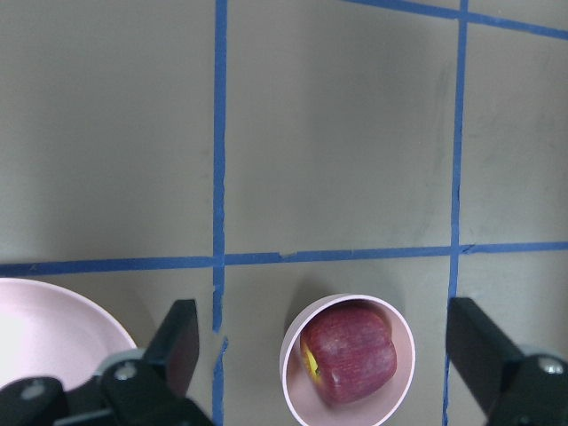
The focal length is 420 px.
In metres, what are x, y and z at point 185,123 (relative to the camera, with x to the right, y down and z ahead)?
(-0.087, -0.072, 0.339)

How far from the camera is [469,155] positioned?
42.9 centimetres

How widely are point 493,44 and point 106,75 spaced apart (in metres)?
0.375

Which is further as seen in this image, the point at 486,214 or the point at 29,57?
the point at 486,214

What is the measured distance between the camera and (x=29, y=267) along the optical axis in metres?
0.311

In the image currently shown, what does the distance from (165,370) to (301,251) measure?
0.272m

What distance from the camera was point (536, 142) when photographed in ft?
1.495

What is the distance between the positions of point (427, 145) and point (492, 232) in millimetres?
123

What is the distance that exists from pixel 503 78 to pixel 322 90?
0.682 feet

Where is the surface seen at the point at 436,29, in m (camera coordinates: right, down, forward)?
(0.143, -0.179, 0.407)

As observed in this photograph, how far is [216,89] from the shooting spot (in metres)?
0.345

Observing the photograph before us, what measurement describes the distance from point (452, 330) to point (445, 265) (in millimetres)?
307

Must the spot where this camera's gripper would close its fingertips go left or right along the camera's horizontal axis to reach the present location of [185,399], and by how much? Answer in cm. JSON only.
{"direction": "left", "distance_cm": 3.3}

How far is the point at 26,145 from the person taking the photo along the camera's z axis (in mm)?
305

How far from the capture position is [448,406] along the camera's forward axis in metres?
0.443

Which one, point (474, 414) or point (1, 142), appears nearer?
point (1, 142)

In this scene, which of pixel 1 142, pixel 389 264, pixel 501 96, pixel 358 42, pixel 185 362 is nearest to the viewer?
pixel 185 362

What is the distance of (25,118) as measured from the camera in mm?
304

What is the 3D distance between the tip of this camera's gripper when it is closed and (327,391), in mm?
207

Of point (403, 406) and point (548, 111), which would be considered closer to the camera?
point (403, 406)

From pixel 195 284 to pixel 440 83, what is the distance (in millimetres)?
303

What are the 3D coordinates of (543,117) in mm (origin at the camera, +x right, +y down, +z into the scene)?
(279, -104, 457)

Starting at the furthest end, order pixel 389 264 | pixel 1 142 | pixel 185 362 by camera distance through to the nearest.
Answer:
1. pixel 389 264
2. pixel 1 142
3. pixel 185 362

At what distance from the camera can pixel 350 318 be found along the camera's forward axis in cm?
34.3

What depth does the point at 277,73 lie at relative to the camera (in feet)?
1.181

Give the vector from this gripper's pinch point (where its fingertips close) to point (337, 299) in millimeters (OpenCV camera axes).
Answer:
(26, 32, 176)

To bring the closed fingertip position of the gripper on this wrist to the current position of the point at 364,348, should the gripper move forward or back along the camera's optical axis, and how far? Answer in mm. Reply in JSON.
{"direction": "forward", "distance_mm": 175}
